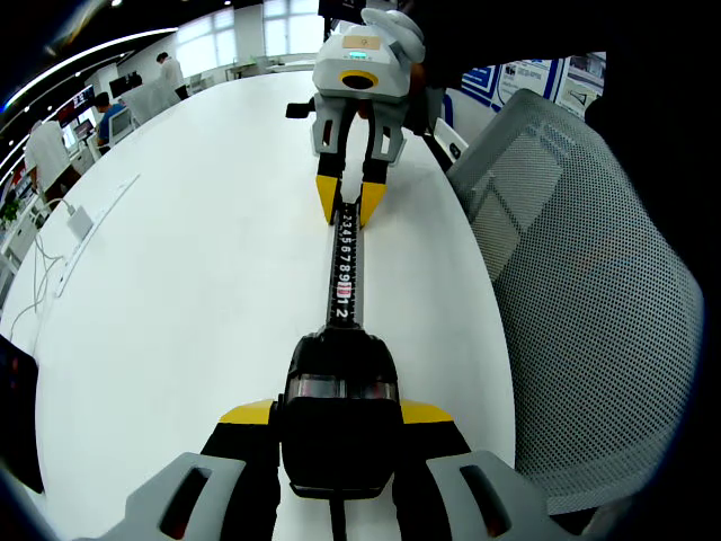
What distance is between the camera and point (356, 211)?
0.23 meters

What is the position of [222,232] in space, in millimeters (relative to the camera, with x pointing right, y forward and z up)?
(-132, 222, 53)

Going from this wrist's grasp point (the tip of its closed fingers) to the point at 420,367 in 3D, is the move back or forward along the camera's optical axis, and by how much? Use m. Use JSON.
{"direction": "forward", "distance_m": 0.047}

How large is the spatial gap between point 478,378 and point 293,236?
20.7 centimetres

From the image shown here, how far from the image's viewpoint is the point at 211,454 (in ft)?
0.18

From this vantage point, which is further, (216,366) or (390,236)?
(390,236)

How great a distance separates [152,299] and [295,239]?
15.9cm

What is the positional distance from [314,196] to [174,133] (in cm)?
57.5

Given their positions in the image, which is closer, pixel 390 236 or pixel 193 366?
pixel 193 366

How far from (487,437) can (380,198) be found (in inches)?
8.90

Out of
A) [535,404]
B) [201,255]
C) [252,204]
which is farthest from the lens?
[252,204]

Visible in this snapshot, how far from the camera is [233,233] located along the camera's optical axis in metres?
0.22

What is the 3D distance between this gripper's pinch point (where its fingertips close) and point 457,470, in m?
0.07

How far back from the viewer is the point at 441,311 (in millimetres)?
189

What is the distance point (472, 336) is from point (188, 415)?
0.769ft

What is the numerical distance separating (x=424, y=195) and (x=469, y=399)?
0.23 metres

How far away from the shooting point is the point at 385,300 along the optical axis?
192 millimetres

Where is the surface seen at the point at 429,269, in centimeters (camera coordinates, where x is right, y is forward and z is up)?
(7.5, 21.1, 1.2)

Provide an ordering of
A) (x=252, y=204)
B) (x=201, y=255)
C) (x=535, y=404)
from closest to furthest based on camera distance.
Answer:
(x=535, y=404) < (x=201, y=255) < (x=252, y=204)

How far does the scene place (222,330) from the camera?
168 millimetres

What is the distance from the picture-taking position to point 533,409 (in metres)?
0.14

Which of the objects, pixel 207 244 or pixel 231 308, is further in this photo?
pixel 207 244

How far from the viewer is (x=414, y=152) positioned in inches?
13.44

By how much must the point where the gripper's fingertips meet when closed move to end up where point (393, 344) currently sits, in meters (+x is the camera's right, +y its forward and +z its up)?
(0.030, 0.056, 0.013)

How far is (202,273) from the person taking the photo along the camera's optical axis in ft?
0.64

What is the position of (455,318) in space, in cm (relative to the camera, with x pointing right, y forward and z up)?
(9.0, 18.6, -3.0)

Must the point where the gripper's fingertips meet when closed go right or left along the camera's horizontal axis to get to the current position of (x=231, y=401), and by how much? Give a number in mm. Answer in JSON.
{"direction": "left", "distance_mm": 86}
